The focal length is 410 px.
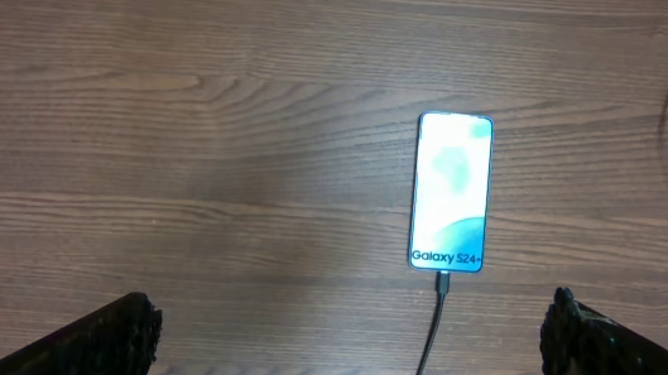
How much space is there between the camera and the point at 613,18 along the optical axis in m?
0.417

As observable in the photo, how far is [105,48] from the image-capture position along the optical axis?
0.407 meters

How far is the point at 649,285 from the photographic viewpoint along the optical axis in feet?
1.379

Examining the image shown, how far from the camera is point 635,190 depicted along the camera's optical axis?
419mm

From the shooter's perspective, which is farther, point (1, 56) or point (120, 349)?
point (1, 56)

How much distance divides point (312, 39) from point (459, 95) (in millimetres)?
160

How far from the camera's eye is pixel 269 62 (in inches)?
16.15

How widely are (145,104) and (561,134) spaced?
424 millimetres

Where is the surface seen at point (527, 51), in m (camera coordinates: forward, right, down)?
(0.415, 0.204, -0.144)

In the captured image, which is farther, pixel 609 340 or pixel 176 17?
pixel 176 17

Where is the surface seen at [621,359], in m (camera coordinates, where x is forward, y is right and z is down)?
(0.069, 0.050, 0.030)

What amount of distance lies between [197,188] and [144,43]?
0.153 meters

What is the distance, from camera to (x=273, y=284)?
0.413 m

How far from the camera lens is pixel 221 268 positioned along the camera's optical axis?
412 millimetres

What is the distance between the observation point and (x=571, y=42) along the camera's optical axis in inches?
16.39

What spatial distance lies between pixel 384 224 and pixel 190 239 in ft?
0.629

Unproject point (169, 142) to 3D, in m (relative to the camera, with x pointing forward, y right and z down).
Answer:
(0.409, -0.160, -0.045)

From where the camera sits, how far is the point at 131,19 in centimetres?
40.7

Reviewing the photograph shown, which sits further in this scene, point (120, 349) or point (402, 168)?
point (402, 168)

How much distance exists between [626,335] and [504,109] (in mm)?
382

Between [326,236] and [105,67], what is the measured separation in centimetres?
27.3
